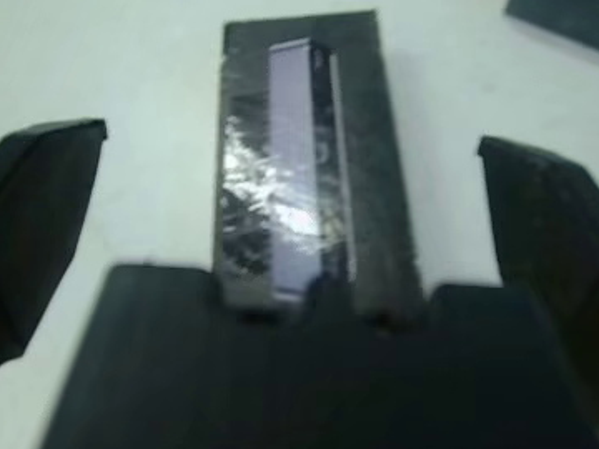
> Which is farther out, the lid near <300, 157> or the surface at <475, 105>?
the surface at <475, 105>
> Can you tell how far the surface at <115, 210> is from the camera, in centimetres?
17.5 centimetres
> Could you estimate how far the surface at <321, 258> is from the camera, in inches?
5.1 inches
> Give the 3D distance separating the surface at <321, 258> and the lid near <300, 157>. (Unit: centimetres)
3.2 centimetres
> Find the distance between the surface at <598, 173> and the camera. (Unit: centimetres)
16.4 centimetres
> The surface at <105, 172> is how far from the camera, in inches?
7.2 inches
